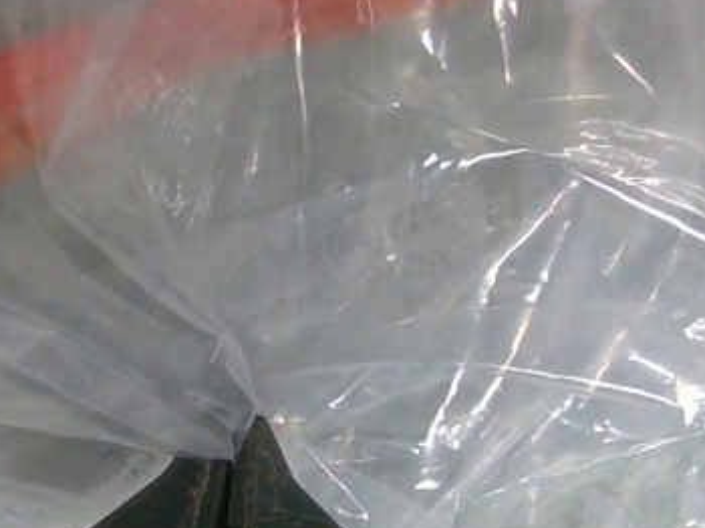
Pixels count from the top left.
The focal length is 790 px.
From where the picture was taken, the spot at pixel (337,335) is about 6.3 in away.
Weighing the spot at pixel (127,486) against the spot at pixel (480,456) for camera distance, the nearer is the spot at pixel (127,486).
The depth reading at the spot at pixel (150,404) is 5.7 in.
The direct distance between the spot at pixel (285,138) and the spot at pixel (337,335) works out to 1.8 in.
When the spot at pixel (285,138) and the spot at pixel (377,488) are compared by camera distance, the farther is the spot at pixel (377,488).
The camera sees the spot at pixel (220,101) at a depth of 4.9 in.
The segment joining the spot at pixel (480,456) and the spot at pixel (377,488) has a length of 1.1 in.
